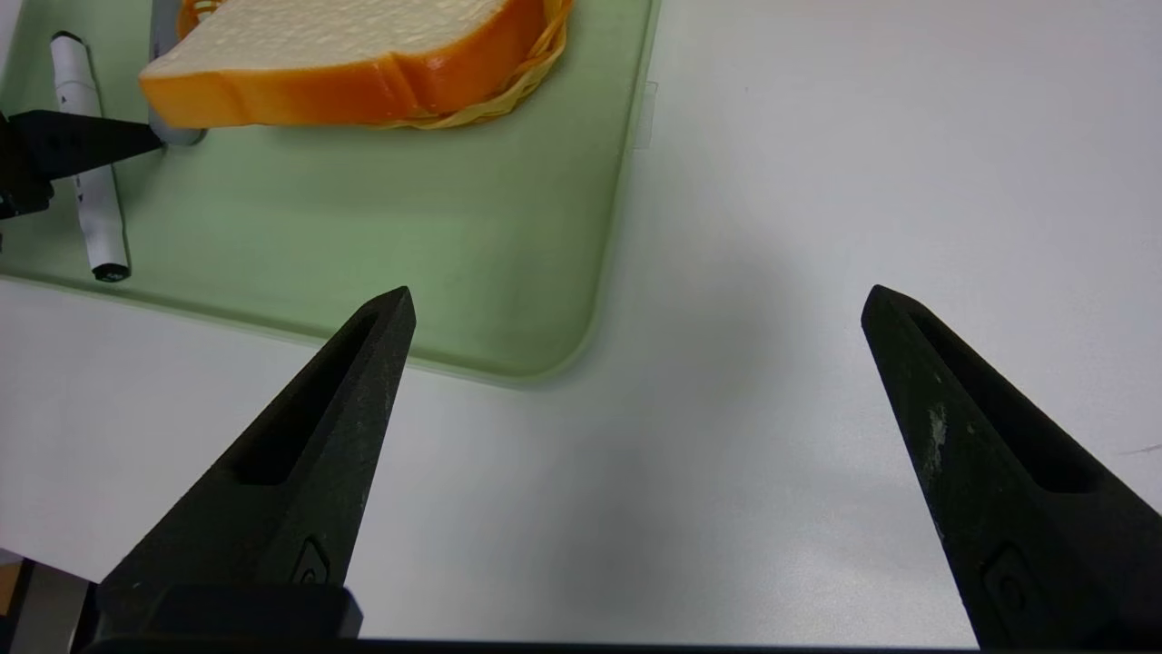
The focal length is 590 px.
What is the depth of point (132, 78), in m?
0.33
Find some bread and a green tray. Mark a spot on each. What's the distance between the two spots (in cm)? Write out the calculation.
Bread: pixel (284, 62), depth ≈ 19.7 cm
Green tray: pixel (292, 219), depth ≈ 29.2 cm
Offset in the image plane ≈ 5.6 cm
Depth offset = 29.2 - 19.7 = 9.5 cm
Distance = √(offset in the image plane² + depth offset²) = √(5.6² + 9.5²) = 11.0 cm
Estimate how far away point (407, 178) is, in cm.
27.8
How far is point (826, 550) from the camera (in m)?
0.22
